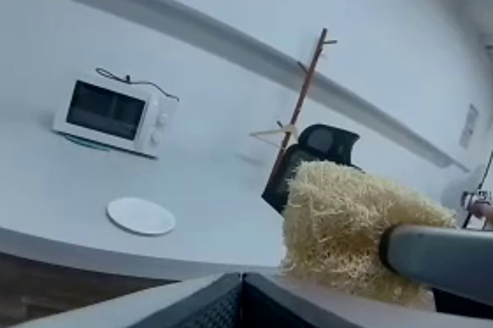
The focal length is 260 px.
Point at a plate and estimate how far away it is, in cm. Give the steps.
Position in the image: (144, 214)
Opposite edges: (106, 207), (175, 227)
Size in pixels = sqrt((175 - 106)^2 + (227 - 207)^2) = 72 px
Actual size: about 15.7 cm
Depth = focal length * actual size / size in pixels = 260 * 15.7 / 72 = 56.7 cm
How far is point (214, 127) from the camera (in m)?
1.624
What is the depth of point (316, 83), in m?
1.804
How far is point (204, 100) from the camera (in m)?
1.561
